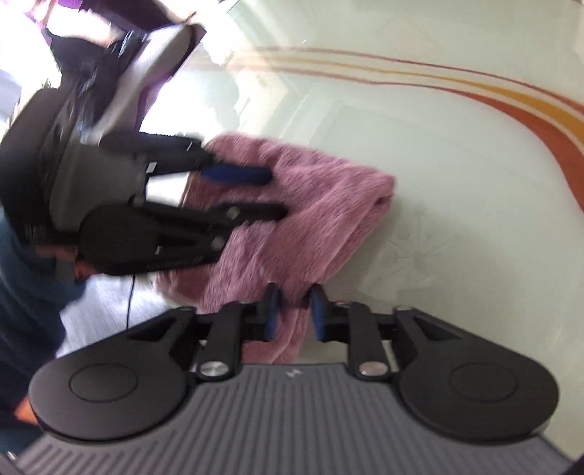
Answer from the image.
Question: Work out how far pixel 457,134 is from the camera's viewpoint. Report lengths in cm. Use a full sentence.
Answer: Seen from the camera, pixel 457,134 lies at a depth of 18.2 centimetres.

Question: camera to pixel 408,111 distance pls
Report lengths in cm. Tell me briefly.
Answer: Measured from the camera, pixel 408,111 is 20.5 centimetres away.

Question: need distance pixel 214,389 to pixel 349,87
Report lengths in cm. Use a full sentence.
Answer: A straight line from pixel 214,389 to pixel 349,87 would be 26.6 centimetres long.

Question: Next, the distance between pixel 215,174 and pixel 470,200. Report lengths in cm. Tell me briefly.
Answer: From pixel 215,174 to pixel 470,200 it is 18.9 centimetres.

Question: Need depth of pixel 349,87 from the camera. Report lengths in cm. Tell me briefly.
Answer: The depth of pixel 349,87 is 23.9 centimetres.

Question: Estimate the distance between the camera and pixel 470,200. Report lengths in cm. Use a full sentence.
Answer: In this image, the depth of pixel 470,200 is roughly 16.8 centimetres.

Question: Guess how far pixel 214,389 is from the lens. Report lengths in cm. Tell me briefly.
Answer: The camera's distance to pixel 214,389 comes out to 5.2 centimetres.

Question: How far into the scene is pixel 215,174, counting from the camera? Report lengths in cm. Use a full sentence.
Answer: The estimated depth of pixel 215,174 from the camera is 19.3 centimetres.

